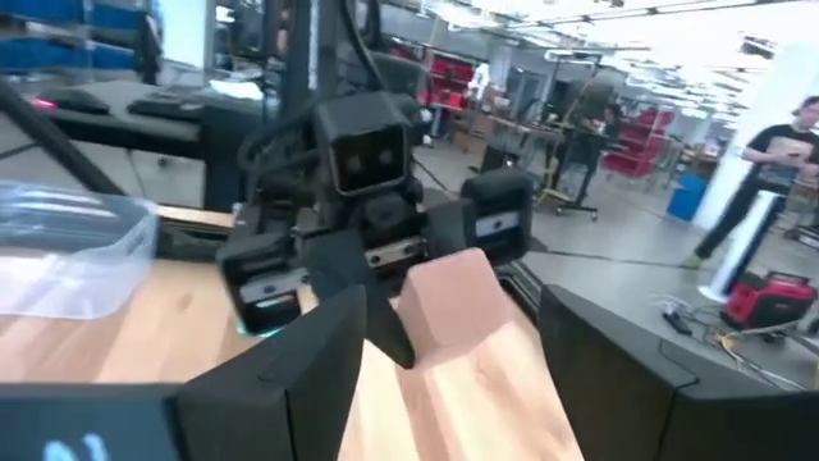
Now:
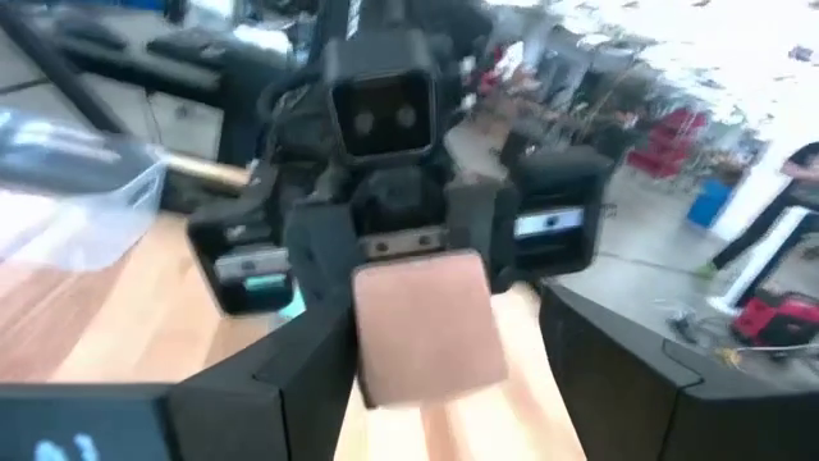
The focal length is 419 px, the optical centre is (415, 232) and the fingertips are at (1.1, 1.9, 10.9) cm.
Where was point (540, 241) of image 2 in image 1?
[490, 240]
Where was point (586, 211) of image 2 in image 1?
[521, 214]
